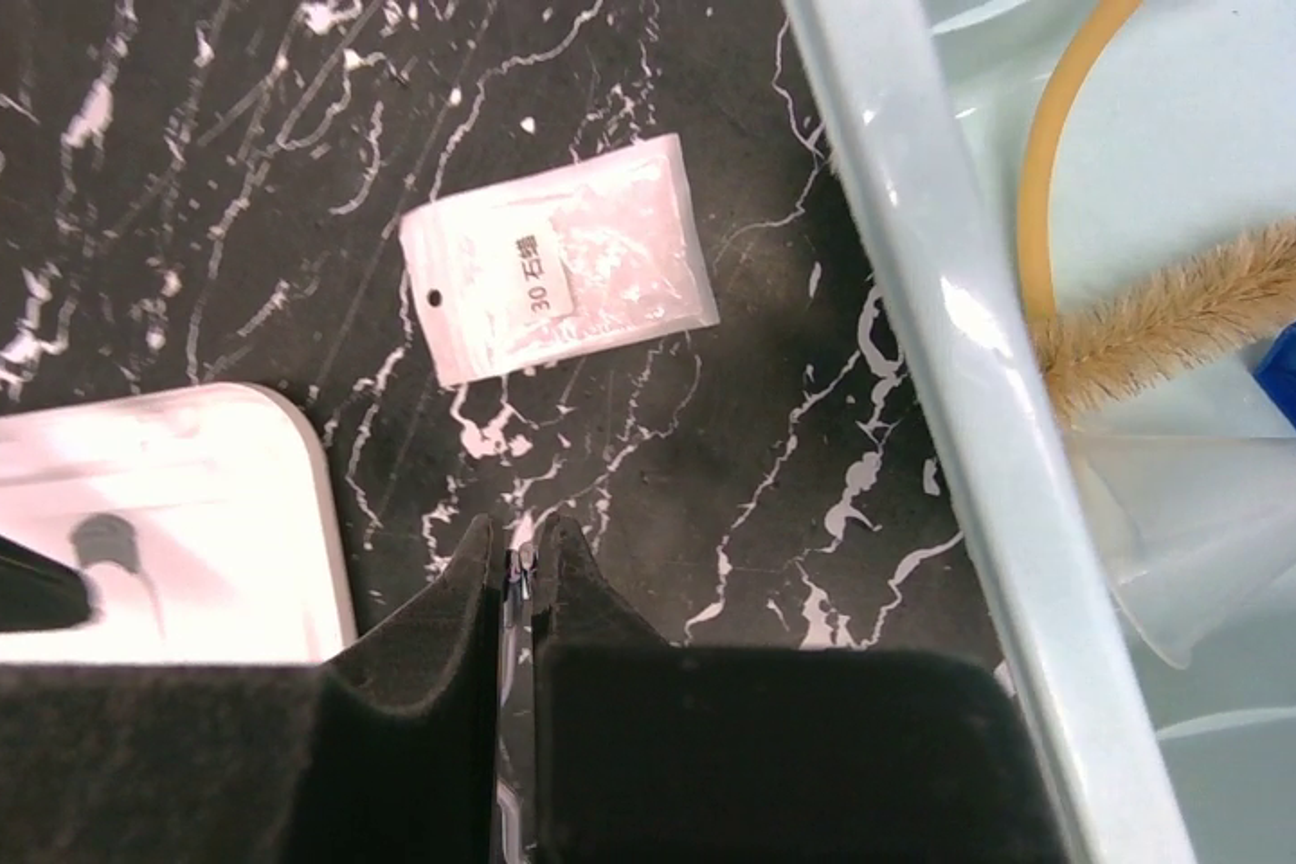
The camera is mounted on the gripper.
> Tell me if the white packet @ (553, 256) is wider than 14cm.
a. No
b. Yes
a. No
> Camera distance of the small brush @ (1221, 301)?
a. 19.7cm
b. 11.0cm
a. 19.7cm
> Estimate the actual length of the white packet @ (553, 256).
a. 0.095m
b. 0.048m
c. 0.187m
a. 0.095m
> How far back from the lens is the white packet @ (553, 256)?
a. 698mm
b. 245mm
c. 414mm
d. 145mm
b. 245mm
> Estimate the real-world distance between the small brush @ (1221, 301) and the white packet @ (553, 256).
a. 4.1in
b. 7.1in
b. 7.1in
